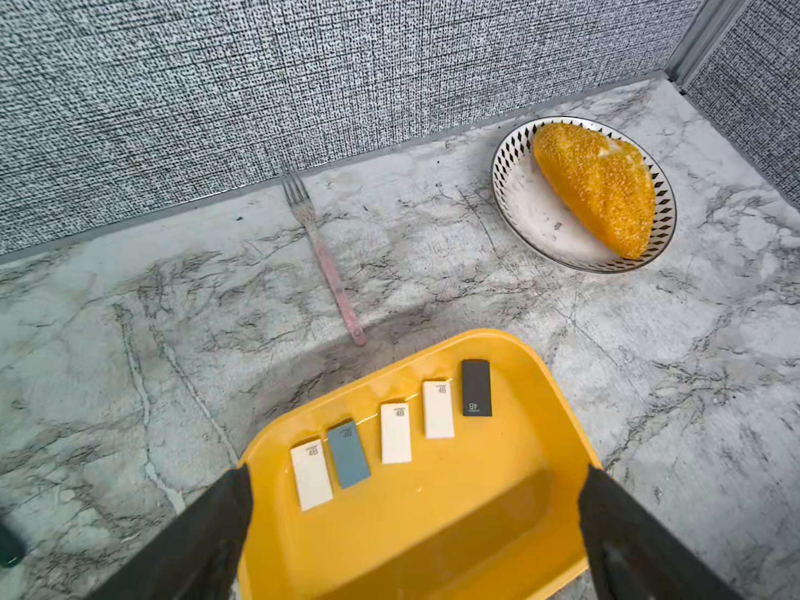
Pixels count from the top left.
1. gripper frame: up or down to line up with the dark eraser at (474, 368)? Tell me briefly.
Go down.
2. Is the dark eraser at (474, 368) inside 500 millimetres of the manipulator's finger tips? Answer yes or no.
yes
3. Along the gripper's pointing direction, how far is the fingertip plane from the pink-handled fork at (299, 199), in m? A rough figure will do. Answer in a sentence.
For the fingertips to be even with the pink-handled fork at (299, 199), the arm must advance 0.34 metres.
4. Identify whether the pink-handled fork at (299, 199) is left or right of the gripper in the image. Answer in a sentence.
Compared with the jaws, the pink-handled fork at (299, 199) is off to the left.
